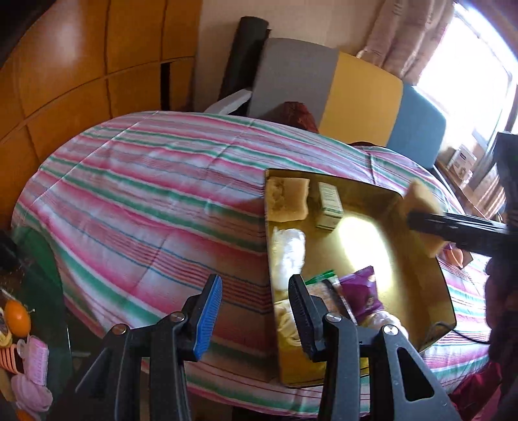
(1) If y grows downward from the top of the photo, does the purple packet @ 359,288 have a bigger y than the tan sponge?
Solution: yes
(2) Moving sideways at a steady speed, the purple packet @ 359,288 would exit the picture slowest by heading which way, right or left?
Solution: left
